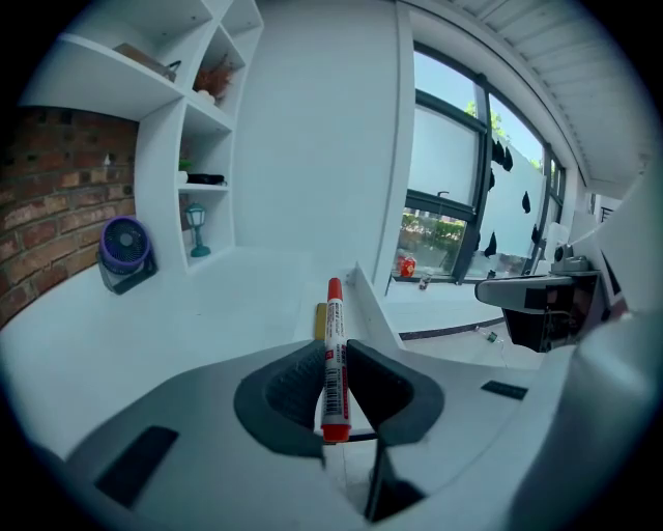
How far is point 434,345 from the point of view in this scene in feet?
3.541

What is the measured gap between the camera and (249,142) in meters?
0.563

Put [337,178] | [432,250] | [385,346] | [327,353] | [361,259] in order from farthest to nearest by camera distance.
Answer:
[432,250]
[361,259]
[337,178]
[385,346]
[327,353]

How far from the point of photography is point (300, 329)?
0.410m

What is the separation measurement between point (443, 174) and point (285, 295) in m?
1.386

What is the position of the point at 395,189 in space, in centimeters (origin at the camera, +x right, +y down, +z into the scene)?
(31.7, -38.5, 73.7)

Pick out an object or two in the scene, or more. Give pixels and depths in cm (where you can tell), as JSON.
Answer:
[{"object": "open white drawer", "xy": [366, 302], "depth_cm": 48.4}, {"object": "purple fan", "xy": [124, 249]}]

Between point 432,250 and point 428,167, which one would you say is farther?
point 432,250

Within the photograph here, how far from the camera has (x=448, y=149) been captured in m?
0.902

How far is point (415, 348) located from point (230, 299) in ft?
4.268

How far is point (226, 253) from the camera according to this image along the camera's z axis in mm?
538

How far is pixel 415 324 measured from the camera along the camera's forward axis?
3.545ft

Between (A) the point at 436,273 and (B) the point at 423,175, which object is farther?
(A) the point at 436,273

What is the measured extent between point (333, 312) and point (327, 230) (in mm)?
687

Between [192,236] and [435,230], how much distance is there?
5.426 ft

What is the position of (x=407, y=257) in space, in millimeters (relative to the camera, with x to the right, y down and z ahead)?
(629, -49, 1264)

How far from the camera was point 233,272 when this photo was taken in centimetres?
41.6

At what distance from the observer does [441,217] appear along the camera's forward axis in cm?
115.3
